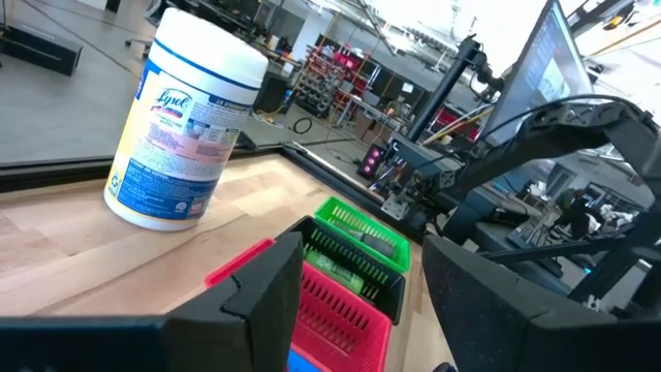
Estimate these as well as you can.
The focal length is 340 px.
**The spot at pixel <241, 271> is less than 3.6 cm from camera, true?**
no

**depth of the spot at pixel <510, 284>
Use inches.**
2.8 in

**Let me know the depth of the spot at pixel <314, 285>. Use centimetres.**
32.5 cm

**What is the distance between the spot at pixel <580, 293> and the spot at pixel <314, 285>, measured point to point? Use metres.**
0.577 m

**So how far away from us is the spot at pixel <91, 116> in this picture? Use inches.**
78.0 in

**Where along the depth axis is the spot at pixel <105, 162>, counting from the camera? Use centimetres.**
35.7 cm

